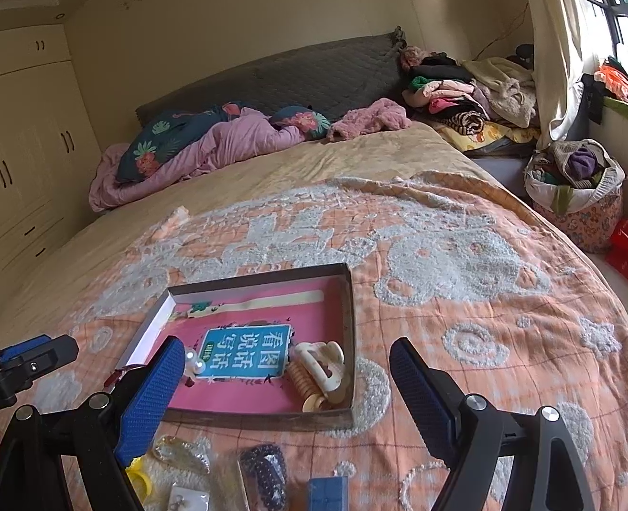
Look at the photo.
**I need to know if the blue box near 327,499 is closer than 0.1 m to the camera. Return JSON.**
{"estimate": false}

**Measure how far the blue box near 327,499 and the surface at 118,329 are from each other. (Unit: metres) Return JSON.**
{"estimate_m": 0.447}

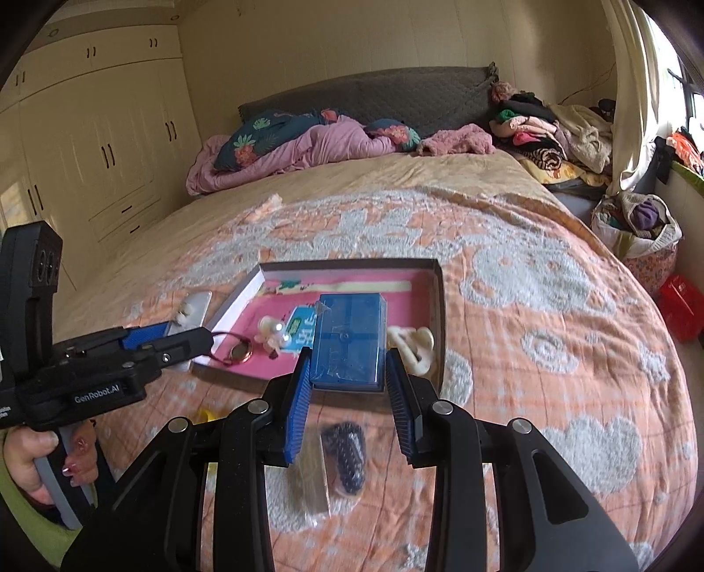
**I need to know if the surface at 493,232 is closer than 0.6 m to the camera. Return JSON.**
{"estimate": true}

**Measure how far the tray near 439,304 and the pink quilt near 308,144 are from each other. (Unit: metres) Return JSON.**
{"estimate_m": 1.398}

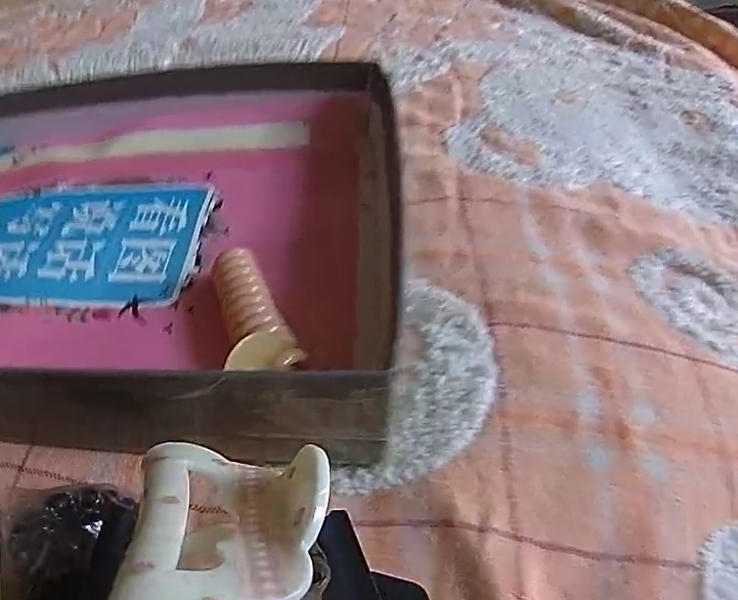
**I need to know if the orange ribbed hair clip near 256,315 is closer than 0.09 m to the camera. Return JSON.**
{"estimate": false}

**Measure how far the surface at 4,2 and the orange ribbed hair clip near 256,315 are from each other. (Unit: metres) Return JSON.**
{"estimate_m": 0.842}

